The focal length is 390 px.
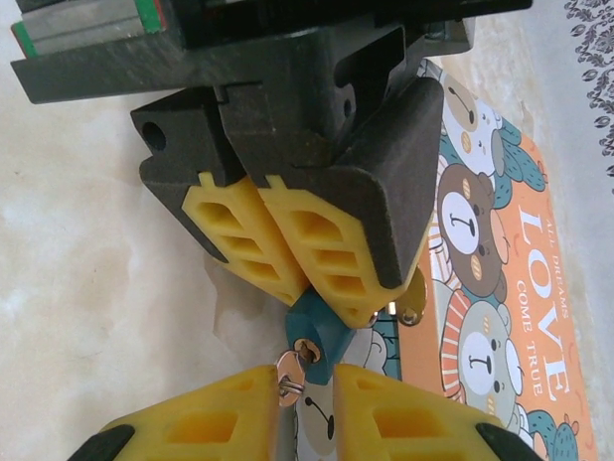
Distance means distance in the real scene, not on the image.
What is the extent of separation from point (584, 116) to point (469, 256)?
1.462ft

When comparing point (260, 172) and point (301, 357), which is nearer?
point (260, 172)

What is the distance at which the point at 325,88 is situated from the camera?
5.5 cm

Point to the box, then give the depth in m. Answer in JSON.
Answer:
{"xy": [503, 292], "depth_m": 0.159}

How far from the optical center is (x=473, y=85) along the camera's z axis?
1.169 feet

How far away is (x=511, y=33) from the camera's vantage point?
0.451 metres

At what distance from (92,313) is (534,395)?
0.561 ft

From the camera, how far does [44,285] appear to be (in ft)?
0.405

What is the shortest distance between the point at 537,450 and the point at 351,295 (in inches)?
4.57

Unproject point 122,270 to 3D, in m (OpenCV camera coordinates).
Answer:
(-0.066, 0.014, 0.139)

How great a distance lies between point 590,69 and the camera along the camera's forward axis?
1.530 ft

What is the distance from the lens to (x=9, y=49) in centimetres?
13.2

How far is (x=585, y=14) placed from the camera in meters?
0.472

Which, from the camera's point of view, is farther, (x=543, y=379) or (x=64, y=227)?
(x=543, y=379)

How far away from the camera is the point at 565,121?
48.3 cm

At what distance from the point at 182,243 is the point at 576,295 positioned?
420mm

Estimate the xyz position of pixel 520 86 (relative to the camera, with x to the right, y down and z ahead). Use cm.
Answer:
(23.6, -15.9, 43.2)

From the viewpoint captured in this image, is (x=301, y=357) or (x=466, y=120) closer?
(x=301, y=357)
